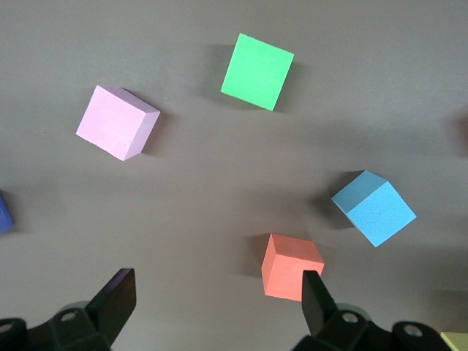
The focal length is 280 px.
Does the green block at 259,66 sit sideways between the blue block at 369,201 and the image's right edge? no
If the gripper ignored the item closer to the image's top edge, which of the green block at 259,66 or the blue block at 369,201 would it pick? the blue block
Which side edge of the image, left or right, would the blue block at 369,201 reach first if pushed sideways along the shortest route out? right
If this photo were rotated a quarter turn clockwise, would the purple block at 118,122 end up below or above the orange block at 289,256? above
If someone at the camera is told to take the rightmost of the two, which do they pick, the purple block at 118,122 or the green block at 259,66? the green block
